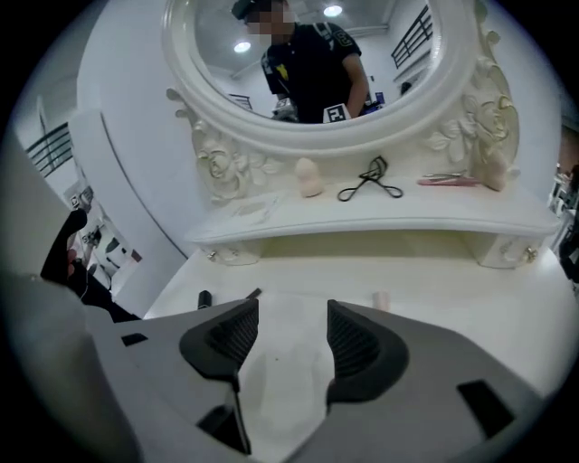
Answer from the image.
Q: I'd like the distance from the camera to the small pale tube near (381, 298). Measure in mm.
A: 142 mm.
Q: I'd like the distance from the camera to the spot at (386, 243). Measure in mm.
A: 198 mm.
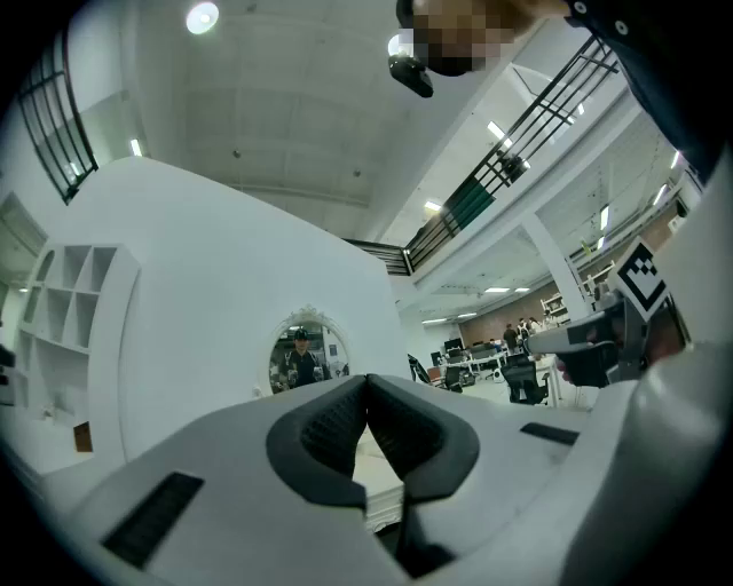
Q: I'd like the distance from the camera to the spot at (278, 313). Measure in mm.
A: 1010 mm.
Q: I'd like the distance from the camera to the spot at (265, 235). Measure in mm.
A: 1187 mm.
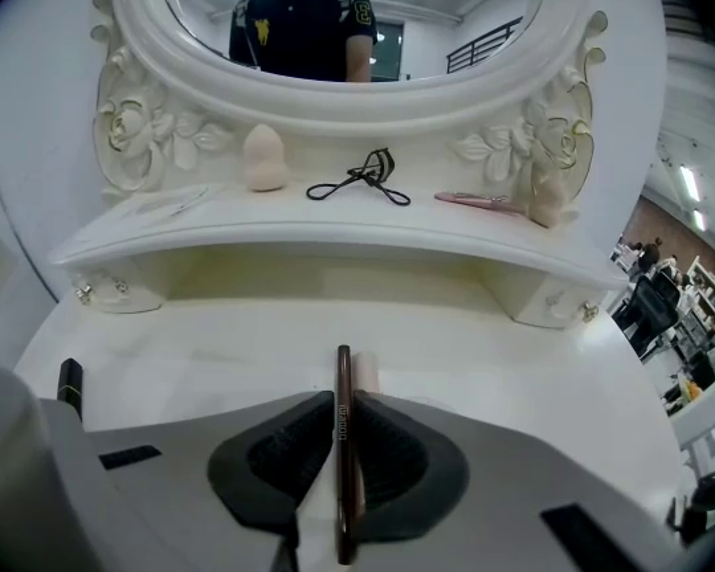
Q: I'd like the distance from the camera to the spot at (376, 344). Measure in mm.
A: 162 mm.
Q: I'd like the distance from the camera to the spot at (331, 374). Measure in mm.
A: 140 mm.
